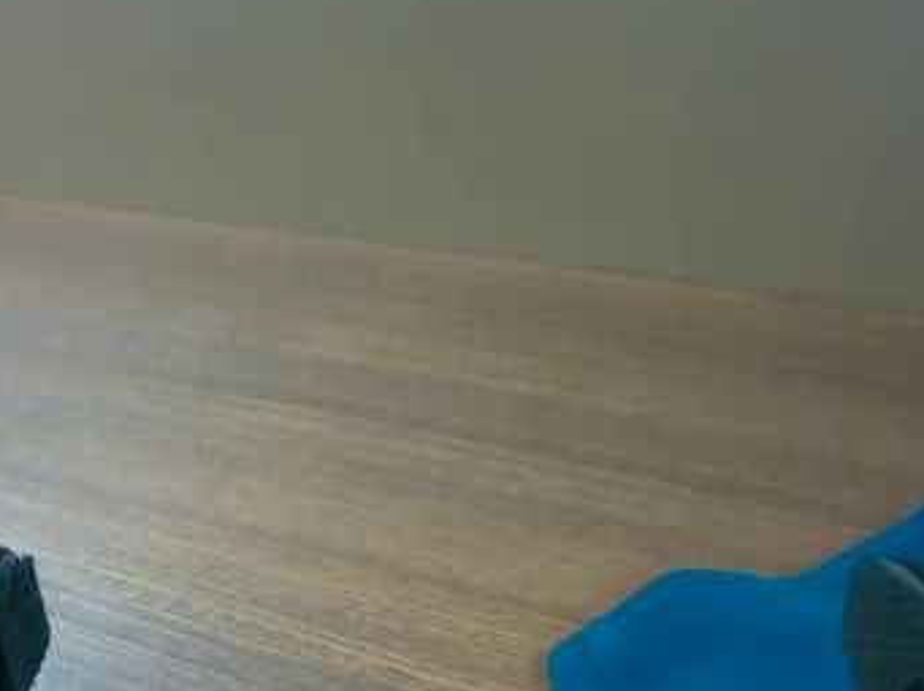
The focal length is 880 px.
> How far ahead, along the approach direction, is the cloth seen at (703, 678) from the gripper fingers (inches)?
About 5.5 in along the axis.
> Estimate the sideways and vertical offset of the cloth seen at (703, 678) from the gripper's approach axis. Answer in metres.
You'd move 0.086 m right and 0.175 m down.
